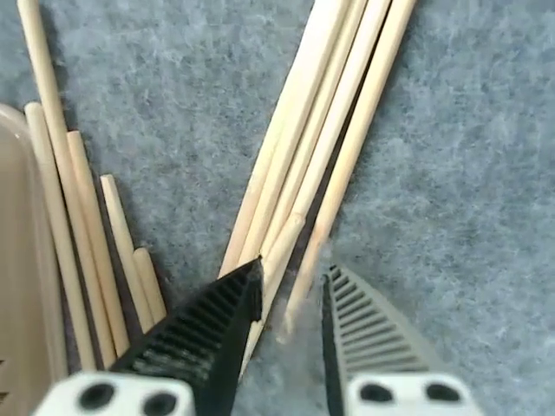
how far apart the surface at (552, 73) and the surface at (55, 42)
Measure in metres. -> Just about 0.150 m.
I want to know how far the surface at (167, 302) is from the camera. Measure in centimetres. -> Around 15.6 cm.
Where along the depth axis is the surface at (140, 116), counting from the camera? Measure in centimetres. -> It's about 13.0 cm away.
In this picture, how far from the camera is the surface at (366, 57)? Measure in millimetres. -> The camera is 110 mm from the surface at (366, 57).
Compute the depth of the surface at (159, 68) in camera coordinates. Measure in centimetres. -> Close to 12.4 cm.
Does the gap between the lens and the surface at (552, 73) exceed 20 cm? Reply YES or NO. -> NO.
